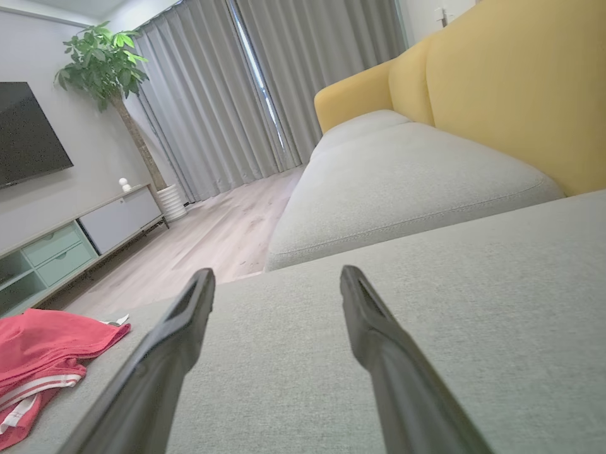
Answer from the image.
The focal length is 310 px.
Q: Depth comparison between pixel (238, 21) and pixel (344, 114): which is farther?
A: pixel (238, 21)
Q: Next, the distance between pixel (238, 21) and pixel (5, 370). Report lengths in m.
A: 3.82
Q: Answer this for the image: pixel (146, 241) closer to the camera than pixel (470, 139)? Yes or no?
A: No
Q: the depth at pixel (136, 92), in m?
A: 2.98
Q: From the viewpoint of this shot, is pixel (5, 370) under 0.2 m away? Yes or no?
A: No
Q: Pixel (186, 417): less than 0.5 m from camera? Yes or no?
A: Yes
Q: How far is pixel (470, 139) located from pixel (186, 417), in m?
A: 1.09
